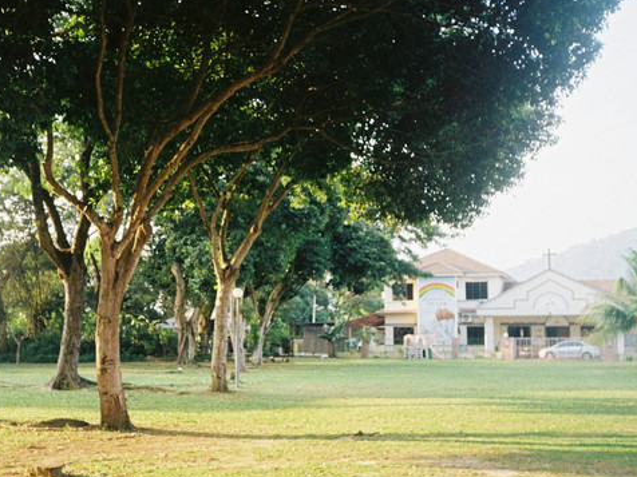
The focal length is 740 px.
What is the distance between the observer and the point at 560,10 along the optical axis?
9788 mm

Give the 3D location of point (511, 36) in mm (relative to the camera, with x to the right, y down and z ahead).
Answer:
(2806, -2938, 10946)

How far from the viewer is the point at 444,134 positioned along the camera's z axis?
12.9 m

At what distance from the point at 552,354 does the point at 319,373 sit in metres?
24.6

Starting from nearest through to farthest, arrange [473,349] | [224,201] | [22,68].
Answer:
[22,68]
[224,201]
[473,349]

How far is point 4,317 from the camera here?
4378 cm

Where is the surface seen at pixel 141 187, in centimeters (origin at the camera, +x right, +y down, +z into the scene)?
(-274, -78, 1136)

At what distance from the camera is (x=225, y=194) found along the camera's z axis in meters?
18.1

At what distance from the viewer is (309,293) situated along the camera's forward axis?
67.4 meters

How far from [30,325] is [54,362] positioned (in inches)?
139

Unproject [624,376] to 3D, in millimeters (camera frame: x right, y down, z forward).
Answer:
(12064, 5446, 30011)

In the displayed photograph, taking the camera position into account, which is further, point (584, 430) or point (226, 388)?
point (226, 388)

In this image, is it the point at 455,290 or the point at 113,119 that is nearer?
the point at 113,119

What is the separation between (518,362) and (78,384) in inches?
1222

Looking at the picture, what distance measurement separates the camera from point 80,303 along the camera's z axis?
1973cm

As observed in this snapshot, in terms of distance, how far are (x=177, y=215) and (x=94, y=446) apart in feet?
54.0

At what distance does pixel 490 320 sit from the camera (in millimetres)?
57578

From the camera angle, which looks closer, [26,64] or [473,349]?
[26,64]

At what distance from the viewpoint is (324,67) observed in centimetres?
1260

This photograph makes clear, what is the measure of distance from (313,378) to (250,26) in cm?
1729

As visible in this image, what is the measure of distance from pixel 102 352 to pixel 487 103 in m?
7.05

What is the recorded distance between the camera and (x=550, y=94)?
11570 mm

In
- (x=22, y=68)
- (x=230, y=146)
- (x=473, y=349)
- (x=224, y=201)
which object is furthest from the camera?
(x=473, y=349)
